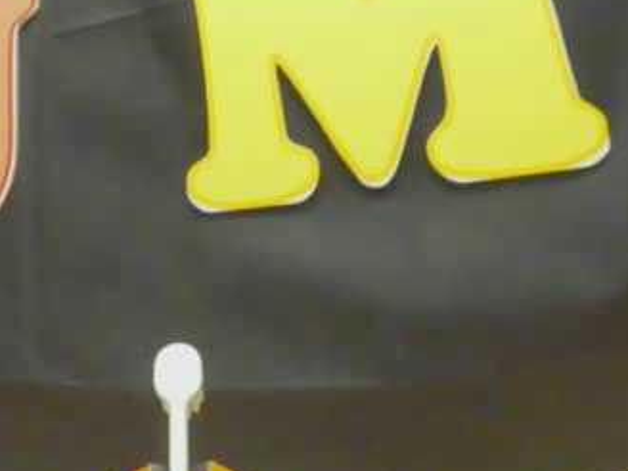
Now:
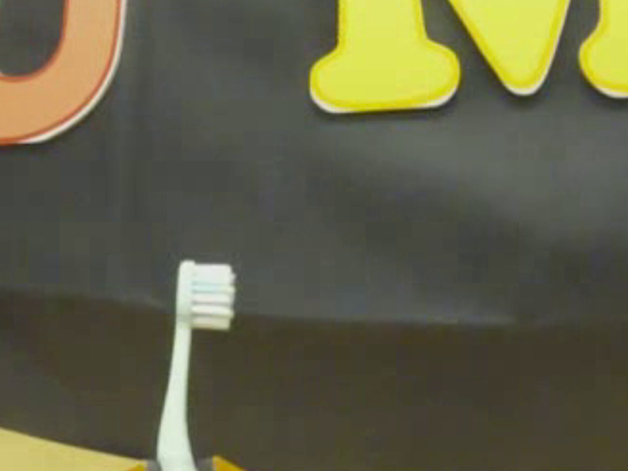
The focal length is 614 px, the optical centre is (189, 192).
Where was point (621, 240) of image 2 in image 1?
[474, 304]
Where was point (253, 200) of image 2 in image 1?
[146, 290]
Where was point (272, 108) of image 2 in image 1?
[157, 207]
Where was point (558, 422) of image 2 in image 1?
[438, 456]
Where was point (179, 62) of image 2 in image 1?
[68, 167]
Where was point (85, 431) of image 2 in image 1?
out of view
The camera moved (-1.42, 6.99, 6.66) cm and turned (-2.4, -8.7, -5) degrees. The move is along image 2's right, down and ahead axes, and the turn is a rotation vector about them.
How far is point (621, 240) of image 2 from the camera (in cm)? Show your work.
Same point in image 1: (474, 304)
Lens distortion: too large to triangulate
Depth by eye: about 35.4 cm
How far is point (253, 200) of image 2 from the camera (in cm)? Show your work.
Same point in image 1: (146, 290)
Lens distortion: too large to triangulate
Depth by eye: about 48.7 cm
